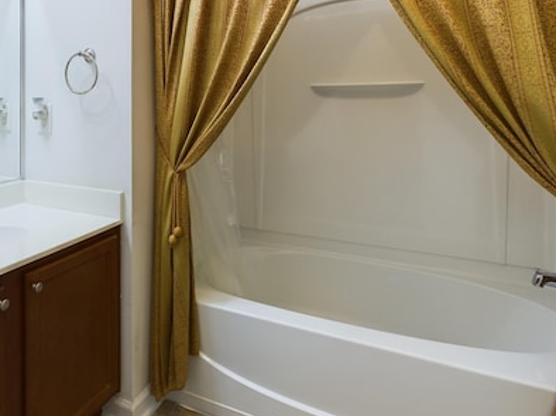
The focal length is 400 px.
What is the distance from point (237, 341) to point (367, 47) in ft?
5.32

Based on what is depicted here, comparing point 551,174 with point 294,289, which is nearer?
point 551,174

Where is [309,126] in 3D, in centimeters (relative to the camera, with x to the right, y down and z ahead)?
(16, -47, 237)

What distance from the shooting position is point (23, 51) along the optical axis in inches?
63.5

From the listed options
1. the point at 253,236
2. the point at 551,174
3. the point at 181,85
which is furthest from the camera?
the point at 253,236

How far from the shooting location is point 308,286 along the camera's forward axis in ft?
7.95

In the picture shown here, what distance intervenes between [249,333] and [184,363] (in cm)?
30

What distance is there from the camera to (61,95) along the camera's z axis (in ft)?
5.15

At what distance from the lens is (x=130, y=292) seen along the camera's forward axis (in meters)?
1.57

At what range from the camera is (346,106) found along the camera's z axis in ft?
7.52

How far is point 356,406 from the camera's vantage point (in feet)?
5.04

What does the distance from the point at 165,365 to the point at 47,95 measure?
1269 mm

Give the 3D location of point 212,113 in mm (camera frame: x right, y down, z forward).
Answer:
(-257, -359, 1499)

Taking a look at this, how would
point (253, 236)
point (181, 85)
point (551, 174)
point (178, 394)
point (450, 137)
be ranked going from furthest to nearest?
point (253, 236)
point (450, 137)
point (178, 394)
point (181, 85)
point (551, 174)

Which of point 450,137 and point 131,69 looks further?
point 450,137

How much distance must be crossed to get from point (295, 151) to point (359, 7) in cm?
82

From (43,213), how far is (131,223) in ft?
1.36

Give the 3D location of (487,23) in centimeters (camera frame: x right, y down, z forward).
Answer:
(56, -51, 122)

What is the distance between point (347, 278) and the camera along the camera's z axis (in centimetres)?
238

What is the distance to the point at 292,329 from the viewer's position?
1.57 meters

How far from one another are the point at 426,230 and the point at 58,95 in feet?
6.28

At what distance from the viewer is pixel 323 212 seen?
7.92ft

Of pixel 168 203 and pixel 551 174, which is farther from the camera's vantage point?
pixel 168 203
